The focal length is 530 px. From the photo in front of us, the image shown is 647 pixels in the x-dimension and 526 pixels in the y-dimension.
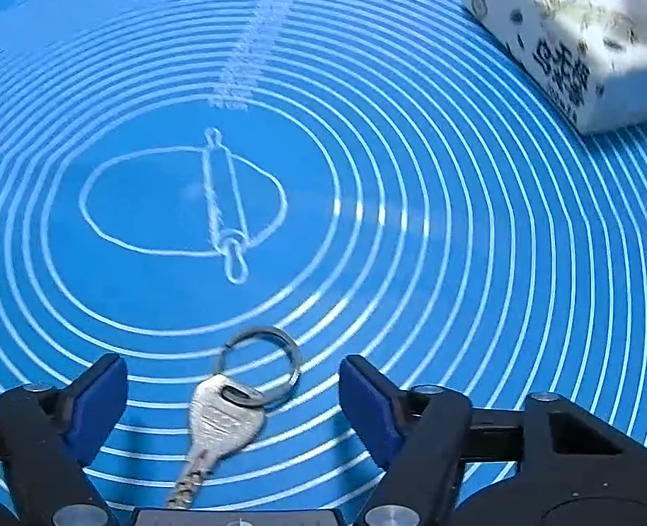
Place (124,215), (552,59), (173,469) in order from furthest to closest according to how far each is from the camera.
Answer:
(552,59), (124,215), (173,469)

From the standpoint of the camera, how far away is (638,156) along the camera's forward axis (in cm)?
25.5

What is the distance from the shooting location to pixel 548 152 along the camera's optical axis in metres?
0.253

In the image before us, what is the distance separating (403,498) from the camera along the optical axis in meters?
0.066

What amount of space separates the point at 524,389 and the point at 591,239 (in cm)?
8.4

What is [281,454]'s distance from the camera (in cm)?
17.5

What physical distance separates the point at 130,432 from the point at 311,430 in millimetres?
65

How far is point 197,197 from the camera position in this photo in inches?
9.23

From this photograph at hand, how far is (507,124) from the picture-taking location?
10.37 inches

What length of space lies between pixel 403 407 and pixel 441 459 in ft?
0.104

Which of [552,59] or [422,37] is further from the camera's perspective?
[422,37]

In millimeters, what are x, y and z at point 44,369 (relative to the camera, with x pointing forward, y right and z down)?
(187, -110, 44)

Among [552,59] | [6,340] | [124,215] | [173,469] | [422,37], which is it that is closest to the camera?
[173,469]

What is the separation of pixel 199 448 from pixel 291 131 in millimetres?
157

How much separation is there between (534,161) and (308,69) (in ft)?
0.438

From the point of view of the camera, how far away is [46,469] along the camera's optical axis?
2.49 inches

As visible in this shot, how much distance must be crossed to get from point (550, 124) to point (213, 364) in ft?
0.699

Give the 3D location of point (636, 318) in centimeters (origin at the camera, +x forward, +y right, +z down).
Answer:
(20.4, 14.0, 2.5)

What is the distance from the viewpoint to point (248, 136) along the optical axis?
10.07 inches

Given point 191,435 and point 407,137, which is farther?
point 407,137

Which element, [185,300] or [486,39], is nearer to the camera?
[185,300]

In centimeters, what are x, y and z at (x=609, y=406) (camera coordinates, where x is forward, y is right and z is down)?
(18.3, 11.5, 5.7)

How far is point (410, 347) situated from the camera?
0.198 metres
